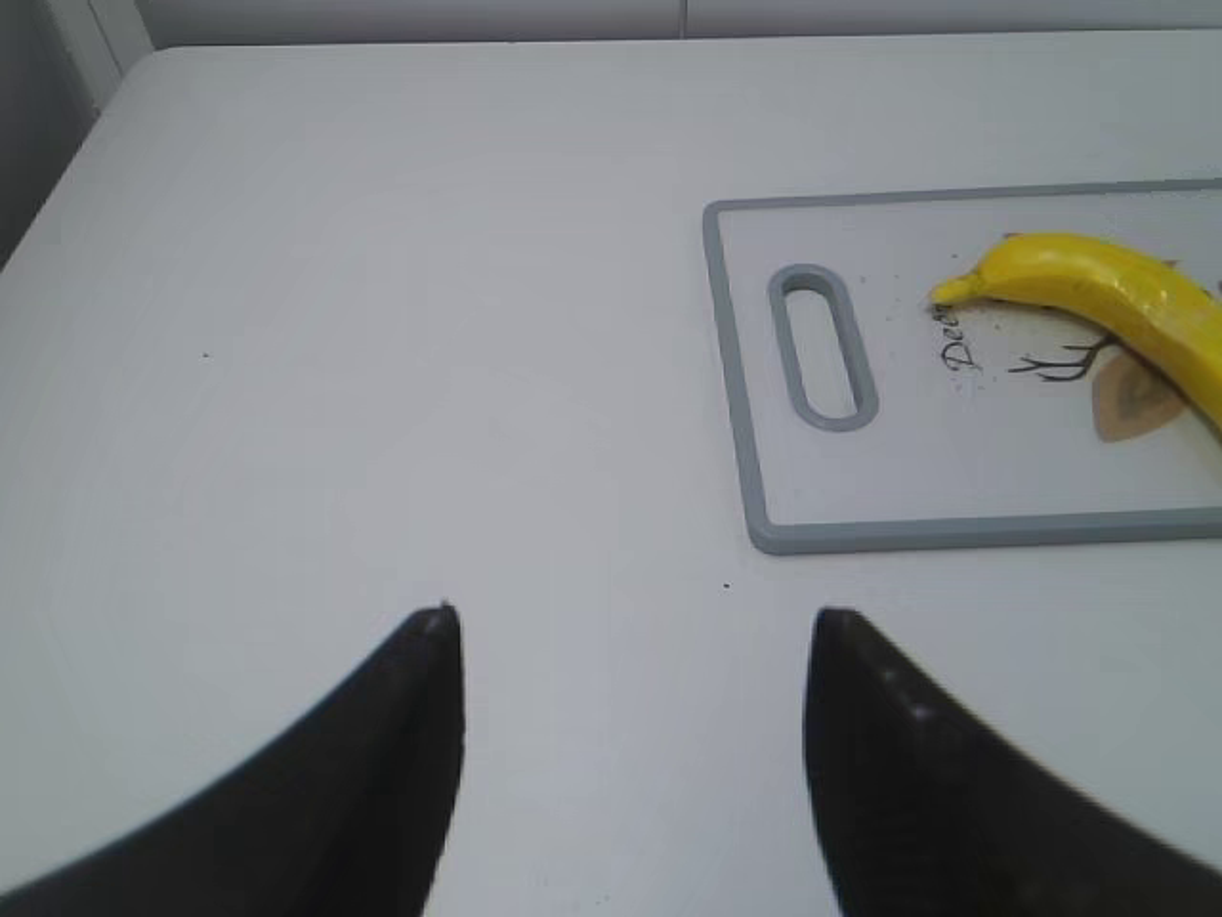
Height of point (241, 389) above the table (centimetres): 0
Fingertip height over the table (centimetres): 22
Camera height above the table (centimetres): 34
